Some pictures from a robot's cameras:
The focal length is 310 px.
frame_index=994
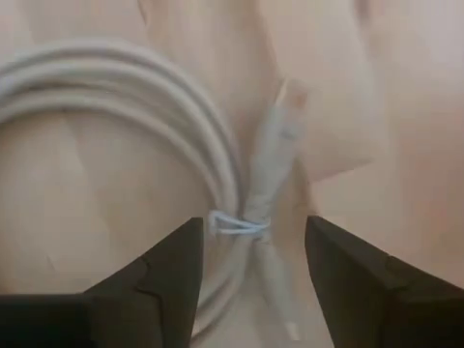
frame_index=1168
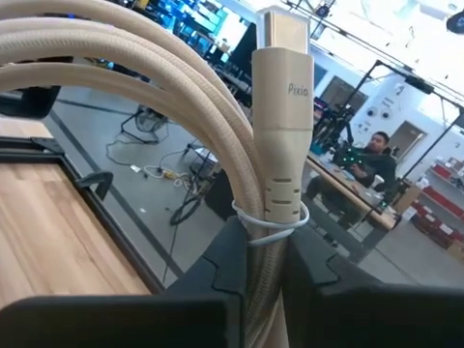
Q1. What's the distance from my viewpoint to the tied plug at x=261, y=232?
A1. ~0.093 meters

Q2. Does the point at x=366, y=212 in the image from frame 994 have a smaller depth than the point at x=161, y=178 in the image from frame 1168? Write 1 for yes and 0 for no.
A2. 1

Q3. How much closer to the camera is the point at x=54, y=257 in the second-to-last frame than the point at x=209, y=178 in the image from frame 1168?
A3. 2.835 meters

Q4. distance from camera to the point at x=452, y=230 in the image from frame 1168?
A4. ~4.928 meters

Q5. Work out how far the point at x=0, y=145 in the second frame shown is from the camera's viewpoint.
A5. ~0.675 meters

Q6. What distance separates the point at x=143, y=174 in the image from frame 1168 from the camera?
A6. ~2.769 meters

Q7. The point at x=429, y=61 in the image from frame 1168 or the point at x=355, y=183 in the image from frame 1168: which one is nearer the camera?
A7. the point at x=355, y=183 in the image from frame 1168

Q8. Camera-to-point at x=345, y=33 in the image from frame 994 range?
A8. ~0.146 meters

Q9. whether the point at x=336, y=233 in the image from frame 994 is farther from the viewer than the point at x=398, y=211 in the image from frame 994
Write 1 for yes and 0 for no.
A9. 0

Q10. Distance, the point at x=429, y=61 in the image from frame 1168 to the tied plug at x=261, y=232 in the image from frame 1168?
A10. ~5.329 meters

